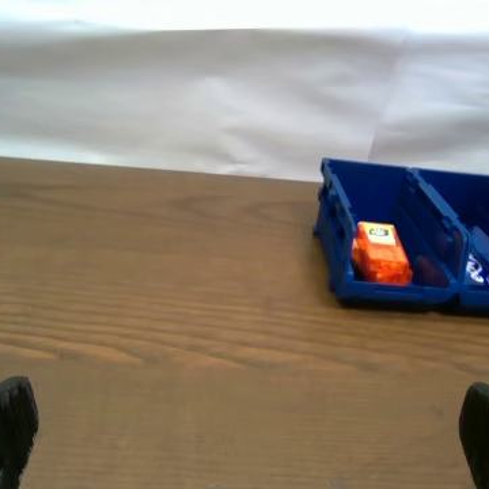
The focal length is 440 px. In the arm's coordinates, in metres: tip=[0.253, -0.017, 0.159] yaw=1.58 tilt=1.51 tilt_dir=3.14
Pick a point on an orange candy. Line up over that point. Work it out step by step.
Orange candy: at (379, 258)
Spot straight below the gripper: below the image
Error right in the image ≈ 0.121 m
Error up in the image ≈ 0.270 m
Image right, in the arm's axes = (cos(yaw), sin(yaw)) = (cos(1.58), sin(1.58)) = (-0.009, 1.000)
Image up, in the arm's axes = (-sin(yaw), cos(yaw)) = (-1.000, -0.009)
Move = error right × image right + error up × image up = 0.121 × (-0.009, 1.000) + 0.270 × (-1.000, -0.009) = (-0.271, 0.119) m
Goal = tip + move = (0.253, -0.017) + (-0.271, 0.119) = (-0.018, 0.102) m
Length of the move = √((-0.271)² + 0.119²) = 0.296 m
Lined up to begin with (within 0.02 m)? 0.296 ≥ 0.02, so no
